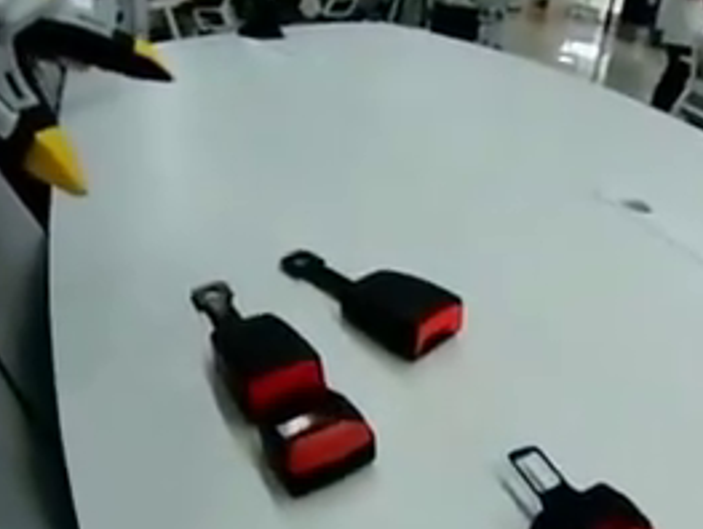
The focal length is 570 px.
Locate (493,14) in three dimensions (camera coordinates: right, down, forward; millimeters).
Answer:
(1358, -2737, 5511)

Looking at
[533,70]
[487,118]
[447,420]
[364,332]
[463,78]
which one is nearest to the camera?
[447,420]

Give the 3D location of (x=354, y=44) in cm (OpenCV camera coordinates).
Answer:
(-1.3, -63.8, 154.4)

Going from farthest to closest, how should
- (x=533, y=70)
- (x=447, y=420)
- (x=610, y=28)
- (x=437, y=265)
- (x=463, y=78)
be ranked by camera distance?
(x=610, y=28)
(x=533, y=70)
(x=463, y=78)
(x=437, y=265)
(x=447, y=420)

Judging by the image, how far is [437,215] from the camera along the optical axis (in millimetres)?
549

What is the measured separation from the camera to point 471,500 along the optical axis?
0.864ft

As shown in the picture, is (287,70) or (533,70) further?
(533,70)

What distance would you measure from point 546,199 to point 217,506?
485mm

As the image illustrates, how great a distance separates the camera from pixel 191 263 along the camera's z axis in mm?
467

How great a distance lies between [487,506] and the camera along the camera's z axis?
260 millimetres

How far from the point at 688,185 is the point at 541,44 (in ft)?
17.14

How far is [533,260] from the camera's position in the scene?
479 millimetres

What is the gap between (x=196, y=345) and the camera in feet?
1.22

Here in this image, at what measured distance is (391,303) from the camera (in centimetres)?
36.2

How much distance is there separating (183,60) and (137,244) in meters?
1.04

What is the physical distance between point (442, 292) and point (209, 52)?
4.337 ft

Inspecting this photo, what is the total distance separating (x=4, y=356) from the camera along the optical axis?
0.34 m

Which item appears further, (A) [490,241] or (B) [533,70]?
(B) [533,70]

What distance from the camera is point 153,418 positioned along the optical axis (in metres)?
0.32

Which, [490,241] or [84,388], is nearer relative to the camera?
[84,388]

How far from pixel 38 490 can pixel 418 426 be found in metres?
0.23

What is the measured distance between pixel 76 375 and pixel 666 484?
0.38 metres

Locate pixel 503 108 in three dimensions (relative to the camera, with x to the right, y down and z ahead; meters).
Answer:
(0.258, -0.288, 0.962)
